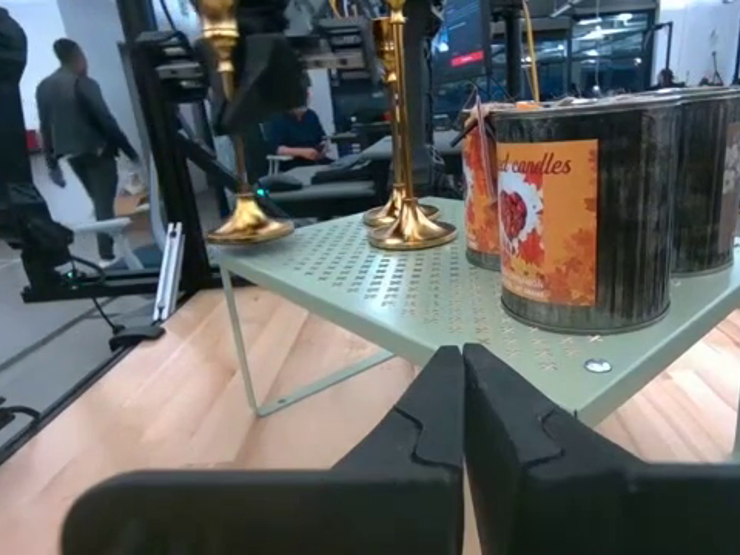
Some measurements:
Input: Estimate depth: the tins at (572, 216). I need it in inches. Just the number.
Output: 6.6
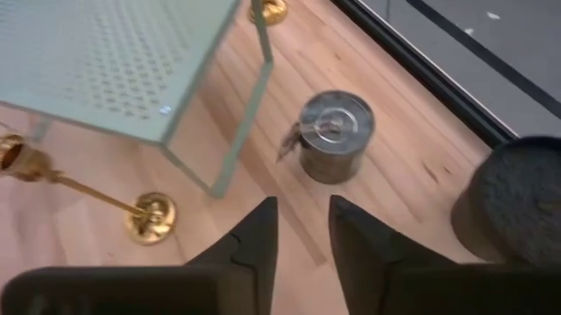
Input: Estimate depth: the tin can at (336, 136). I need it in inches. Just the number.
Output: 11.3
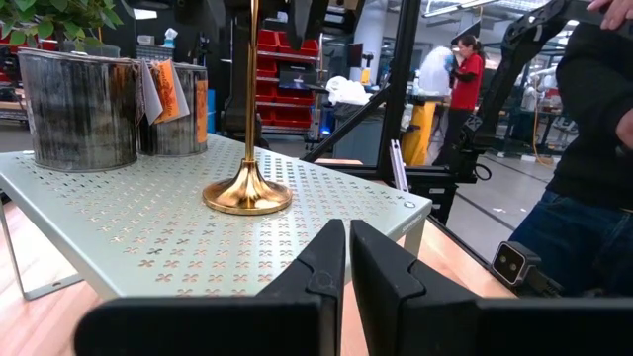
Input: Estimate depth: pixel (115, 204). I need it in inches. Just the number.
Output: 8.4
